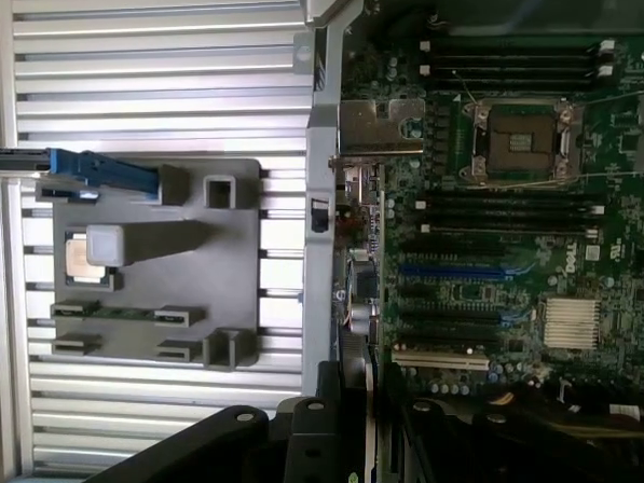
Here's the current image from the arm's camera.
The surface at 509,306 sits 37.9 cm from the camera.
In camera coordinates, the surface at 611,408 has a depth of 33.4 cm.
The range from the camera to the surface at 467,394 is 38.3 cm.
The distance between the lens and the surface at 140,98 is 43.1 cm.
The estimated depth of the surface at 495,427 from the camera is 9.7 cm.
Seen from the camera, the surface at 388,81 lies at a depth of 38.0 cm.
